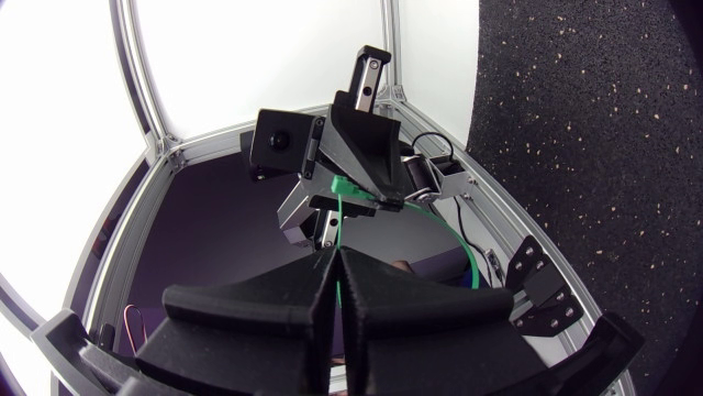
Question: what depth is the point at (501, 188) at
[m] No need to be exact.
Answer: 0.37 m

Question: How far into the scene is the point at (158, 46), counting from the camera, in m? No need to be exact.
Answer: 0.50 m

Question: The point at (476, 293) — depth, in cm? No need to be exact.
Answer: 4 cm

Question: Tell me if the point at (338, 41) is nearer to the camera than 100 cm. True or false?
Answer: True

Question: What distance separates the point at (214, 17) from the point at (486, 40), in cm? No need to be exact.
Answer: 66 cm

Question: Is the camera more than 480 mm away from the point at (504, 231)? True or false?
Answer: False

